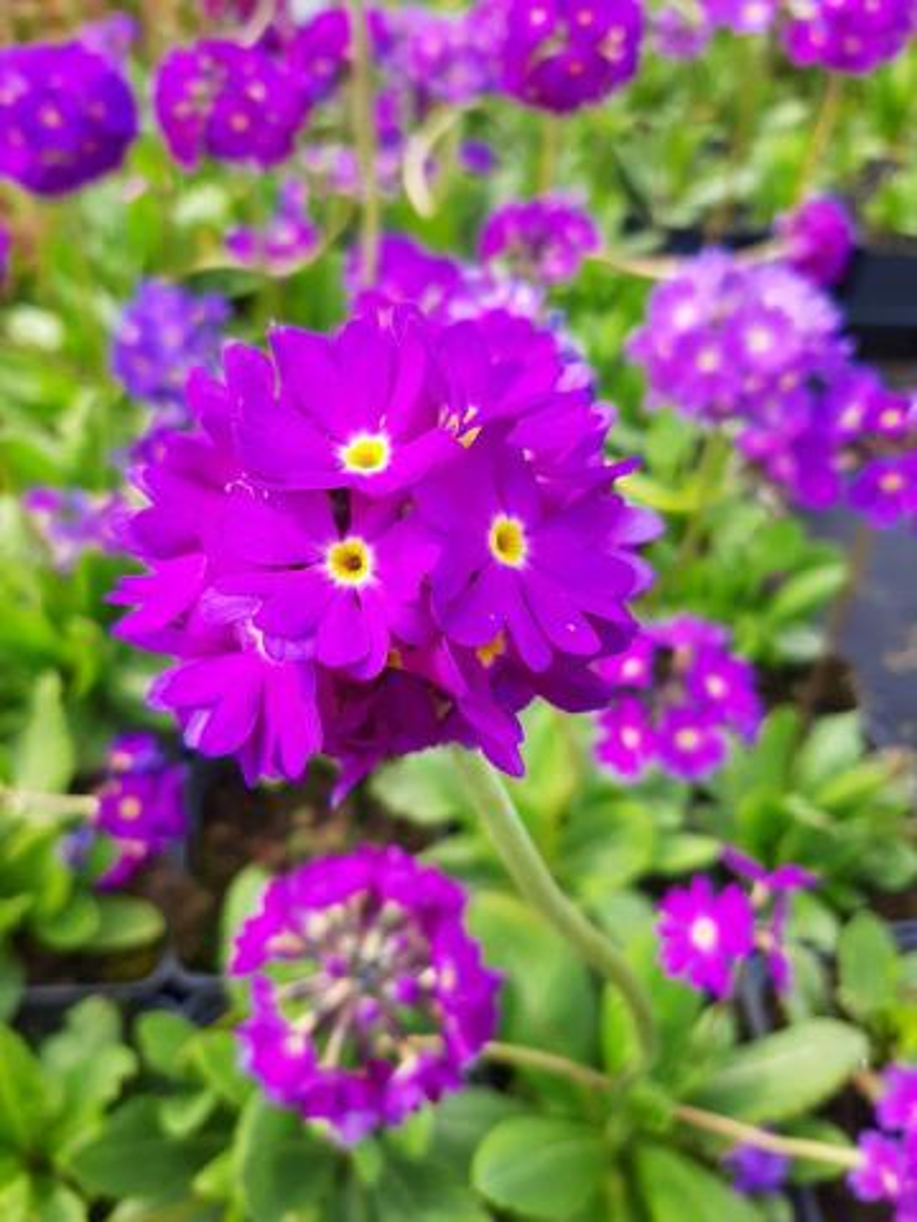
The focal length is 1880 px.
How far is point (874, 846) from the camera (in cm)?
38.1
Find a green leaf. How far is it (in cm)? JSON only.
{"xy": [785, 1073], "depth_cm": 32.6}
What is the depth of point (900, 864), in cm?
37.8
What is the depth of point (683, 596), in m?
0.426
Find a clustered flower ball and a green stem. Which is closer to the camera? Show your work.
Clustered flower ball: pixel (380, 543), depth ≈ 21.5 cm
Green stem: pixel (678, 1111), depth ≈ 31.6 cm
Comparison: 21.5 < 31.6
Answer: clustered flower ball
